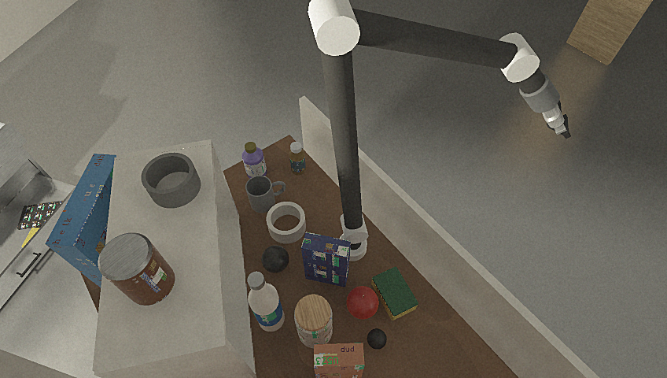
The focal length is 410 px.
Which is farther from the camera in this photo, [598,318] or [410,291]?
[598,318]

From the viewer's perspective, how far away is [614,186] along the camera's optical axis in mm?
2148

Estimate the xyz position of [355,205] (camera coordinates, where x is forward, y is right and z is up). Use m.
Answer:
(0.833, 0.046, -0.034)

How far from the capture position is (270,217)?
3.399ft

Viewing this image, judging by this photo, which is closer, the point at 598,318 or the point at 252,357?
the point at 252,357

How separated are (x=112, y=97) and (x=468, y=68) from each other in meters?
2.273

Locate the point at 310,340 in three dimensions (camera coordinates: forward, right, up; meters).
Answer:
(0.845, -0.048, -0.313)

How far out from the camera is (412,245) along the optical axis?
3.538 ft

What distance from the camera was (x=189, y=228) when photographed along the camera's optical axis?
72.5 cm

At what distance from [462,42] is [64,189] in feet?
7.109

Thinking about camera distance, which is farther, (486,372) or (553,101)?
(486,372)

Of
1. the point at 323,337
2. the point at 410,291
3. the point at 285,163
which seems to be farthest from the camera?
the point at 285,163

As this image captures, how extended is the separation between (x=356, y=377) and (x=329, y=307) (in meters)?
0.147

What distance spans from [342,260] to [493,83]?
85.37 inches

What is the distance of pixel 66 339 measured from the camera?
1.710 metres

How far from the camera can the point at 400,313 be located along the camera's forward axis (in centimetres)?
91.0

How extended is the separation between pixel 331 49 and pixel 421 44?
13.6 cm

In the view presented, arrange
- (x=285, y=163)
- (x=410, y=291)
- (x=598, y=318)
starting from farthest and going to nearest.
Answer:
(x=598, y=318) → (x=285, y=163) → (x=410, y=291)

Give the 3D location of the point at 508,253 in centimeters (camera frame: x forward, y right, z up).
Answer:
(192.9, 82.5, -30.2)

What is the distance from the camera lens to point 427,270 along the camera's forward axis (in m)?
1.083

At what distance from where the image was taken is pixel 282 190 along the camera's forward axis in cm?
110.5

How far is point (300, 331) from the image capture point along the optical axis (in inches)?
32.37

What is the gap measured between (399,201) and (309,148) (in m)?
0.435
